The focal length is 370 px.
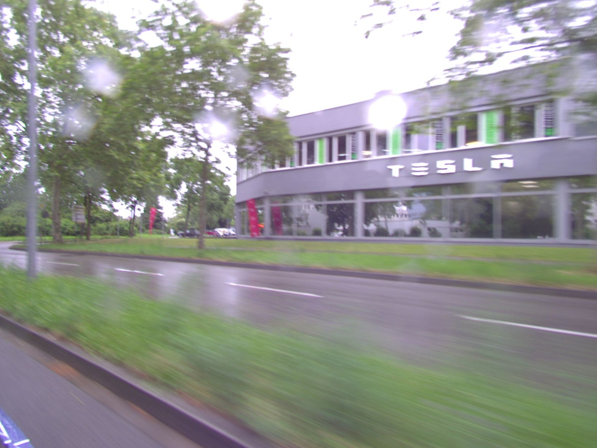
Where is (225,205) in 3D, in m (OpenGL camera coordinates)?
(-9.53, 2.37, -48.85)

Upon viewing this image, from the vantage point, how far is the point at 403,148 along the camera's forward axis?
21.7 meters

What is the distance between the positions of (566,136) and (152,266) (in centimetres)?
1917

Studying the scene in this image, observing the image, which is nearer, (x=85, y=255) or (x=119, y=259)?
(x=119, y=259)

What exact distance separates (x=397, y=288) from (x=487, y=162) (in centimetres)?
1208

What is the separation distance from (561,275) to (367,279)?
181 inches

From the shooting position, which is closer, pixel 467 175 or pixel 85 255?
pixel 467 175

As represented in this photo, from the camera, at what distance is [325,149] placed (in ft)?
80.5

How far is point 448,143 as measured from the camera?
20.3m

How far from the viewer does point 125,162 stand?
24.7 m

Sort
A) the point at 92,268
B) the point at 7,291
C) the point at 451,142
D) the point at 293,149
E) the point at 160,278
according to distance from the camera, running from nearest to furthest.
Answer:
the point at 7,291, the point at 160,278, the point at 92,268, the point at 293,149, the point at 451,142

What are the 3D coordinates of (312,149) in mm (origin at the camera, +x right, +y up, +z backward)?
(1053, 5716, -29784)

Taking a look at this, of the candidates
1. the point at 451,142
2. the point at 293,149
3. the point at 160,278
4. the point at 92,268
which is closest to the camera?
the point at 160,278

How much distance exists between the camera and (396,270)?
10.5 meters

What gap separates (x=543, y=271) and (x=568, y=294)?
78.9 inches

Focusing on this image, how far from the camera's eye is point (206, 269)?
1422 cm

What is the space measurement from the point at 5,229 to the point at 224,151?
53252 millimetres

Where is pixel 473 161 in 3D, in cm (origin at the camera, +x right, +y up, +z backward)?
(884, 311, -1928)

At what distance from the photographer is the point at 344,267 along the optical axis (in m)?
11.6

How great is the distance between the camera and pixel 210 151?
22564mm

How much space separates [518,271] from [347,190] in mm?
14062

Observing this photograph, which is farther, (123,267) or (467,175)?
(467,175)

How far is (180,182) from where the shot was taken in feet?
140
